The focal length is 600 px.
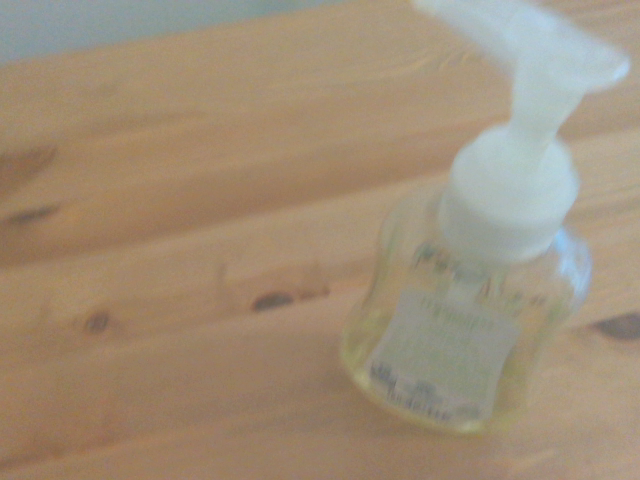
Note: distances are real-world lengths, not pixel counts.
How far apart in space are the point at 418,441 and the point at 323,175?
150mm

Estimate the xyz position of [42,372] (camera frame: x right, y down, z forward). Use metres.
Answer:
(-0.121, 0.056, 0.270)

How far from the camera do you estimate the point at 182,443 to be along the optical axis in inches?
9.92

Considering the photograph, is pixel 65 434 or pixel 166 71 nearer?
pixel 65 434

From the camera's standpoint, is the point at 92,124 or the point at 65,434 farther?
the point at 92,124

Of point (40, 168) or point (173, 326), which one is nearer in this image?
point (173, 326)

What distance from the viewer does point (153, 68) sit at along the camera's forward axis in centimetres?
39.0

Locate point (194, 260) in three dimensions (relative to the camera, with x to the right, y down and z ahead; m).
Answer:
(-0.061, 0.007, 0.302)

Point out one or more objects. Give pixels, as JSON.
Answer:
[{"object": "sanitizer", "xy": [470, 331]}]

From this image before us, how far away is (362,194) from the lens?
32.4cm

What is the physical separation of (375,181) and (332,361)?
10.8cm

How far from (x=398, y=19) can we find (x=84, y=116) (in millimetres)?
216

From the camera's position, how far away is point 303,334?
0.28 m

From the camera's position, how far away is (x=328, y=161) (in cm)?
33.9

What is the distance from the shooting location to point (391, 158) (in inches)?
13.35

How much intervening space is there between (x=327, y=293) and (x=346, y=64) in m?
0.17

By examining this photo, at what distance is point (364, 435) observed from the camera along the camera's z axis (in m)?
0.25

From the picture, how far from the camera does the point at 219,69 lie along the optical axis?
0.39 m
